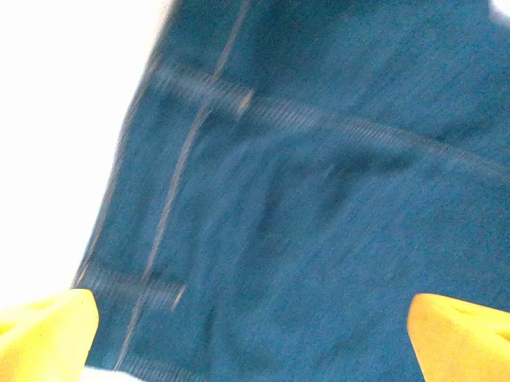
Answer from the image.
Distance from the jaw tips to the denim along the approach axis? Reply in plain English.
Still 14.2cm.
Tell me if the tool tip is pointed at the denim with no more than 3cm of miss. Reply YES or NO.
NO
